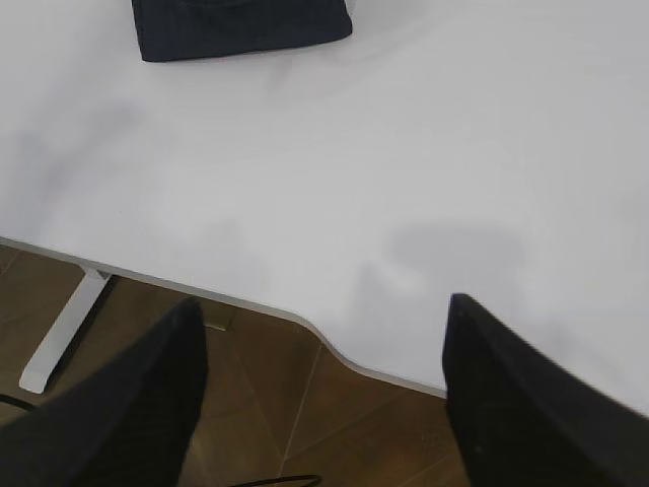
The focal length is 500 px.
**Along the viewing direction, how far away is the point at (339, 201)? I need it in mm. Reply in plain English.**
The point at (339, 201) is at a depth of 431 mm.

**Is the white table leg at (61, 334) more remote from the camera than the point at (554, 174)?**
Yes.

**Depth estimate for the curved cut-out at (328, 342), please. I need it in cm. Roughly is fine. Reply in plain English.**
The curved cut-out at (328, 342) sits 36 cm from the camera.

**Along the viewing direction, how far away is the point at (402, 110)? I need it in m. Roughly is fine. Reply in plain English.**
The range from the camera to the point at (402, 110) is 0.49 m.

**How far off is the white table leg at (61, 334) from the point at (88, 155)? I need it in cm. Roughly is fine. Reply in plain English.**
In the real scene, the point at (88, 155) and the white table leg at (61, 334) are separated by 80 cm, point to point.

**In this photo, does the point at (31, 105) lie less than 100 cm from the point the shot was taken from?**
Yes.

